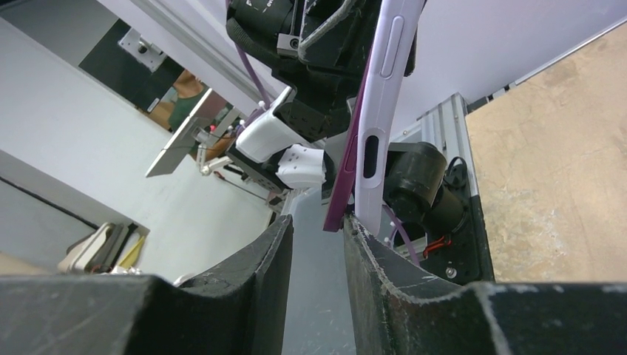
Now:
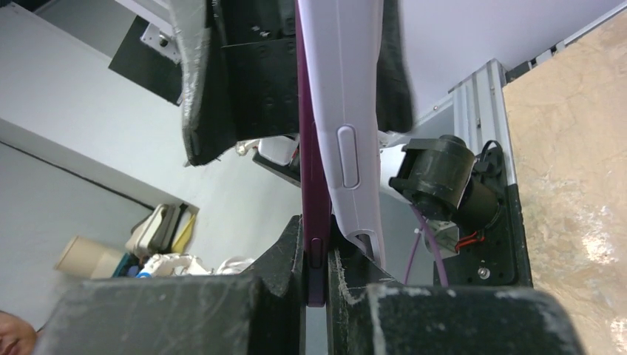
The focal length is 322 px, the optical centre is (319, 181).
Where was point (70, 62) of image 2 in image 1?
[25, 64]
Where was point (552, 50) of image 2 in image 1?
[506, 88]
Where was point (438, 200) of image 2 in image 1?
[415, 197]
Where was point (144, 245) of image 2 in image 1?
[81, 266]
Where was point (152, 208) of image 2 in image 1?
[96, 226]
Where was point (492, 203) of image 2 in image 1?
[458, 208]
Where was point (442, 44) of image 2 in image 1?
[414, 75]
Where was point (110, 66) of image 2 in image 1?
[80, 66]
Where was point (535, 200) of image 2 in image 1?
[495, 208]
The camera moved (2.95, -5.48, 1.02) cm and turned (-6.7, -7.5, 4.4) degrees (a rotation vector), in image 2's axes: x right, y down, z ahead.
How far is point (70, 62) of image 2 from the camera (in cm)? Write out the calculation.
In image 1: (25, 64)
Lens distortion: small
Without the rotation = (25, 64) rotated by (6.7, 7.5, -4.4) degrees = (75, 55)
Parallax in y = 55 - 62 = -7 px, too small to triangulate
Estimated depth ≈ 244.3 cm
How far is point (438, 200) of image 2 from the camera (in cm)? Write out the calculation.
In image 1: (415, 197)
Lens distortion: small
Without the rotation = (415, 197) rotated by (6.7, 7.5, -4.4) degrees = (463, 150)
Parallax in y = 150 - 200 = -50 px
Pixels from centre = 150 - 181 = -31 px
Depth = (focal length · move down - pixels from centre · move ahead) / parallax = (322 · (-5.48) - (-31) · 1.02) / (-50) = (-1764.56 - (-31.62)) / (-50) = -1732.94 / (-50) = 34.7 cm
